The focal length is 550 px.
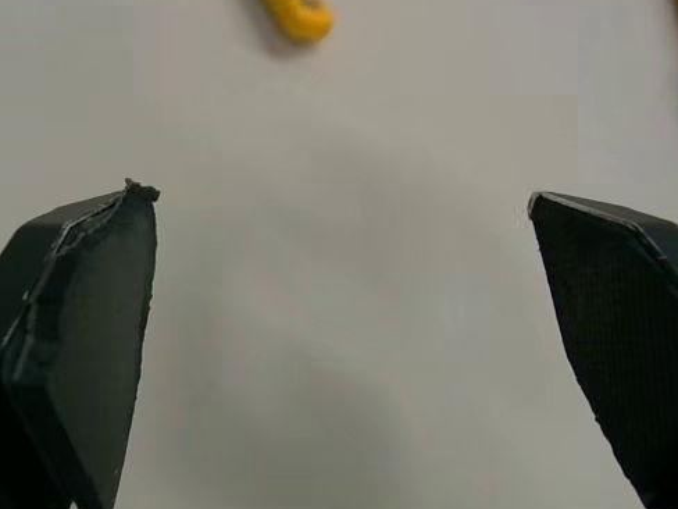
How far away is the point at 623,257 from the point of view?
7.3 cm

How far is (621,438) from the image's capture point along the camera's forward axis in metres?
0.073

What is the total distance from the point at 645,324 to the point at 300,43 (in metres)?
0.145

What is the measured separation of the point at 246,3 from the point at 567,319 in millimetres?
154

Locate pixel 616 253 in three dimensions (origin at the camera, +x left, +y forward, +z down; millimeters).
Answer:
(-37, 74, 0)

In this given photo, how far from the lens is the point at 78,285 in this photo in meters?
0.062

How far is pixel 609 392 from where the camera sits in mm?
76

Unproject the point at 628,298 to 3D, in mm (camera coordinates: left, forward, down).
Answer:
(-37, 72, 6)

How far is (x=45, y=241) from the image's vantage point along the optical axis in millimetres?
65

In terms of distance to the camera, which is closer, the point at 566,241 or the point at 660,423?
the point at 660,423

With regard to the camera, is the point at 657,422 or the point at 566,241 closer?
the point at 657,422

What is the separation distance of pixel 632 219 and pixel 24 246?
79 millimetres

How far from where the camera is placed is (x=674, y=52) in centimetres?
20.8

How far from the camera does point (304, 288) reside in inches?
5.28

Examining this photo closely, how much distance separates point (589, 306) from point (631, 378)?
0.013 metres

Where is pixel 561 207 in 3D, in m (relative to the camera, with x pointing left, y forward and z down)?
(-0.036, 0.090, -0.008)

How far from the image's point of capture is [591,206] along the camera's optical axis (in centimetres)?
8.4

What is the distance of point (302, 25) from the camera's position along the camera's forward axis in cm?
17.5
